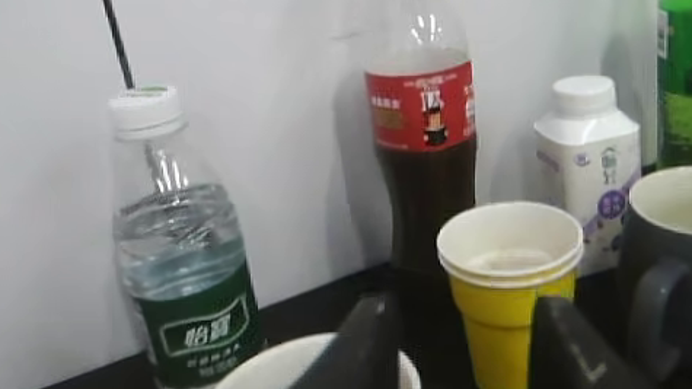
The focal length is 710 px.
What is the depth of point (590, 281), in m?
0.458
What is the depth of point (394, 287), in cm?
47.8
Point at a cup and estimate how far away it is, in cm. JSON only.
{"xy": [507, 254], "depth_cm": 39.5}
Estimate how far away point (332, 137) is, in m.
0.469
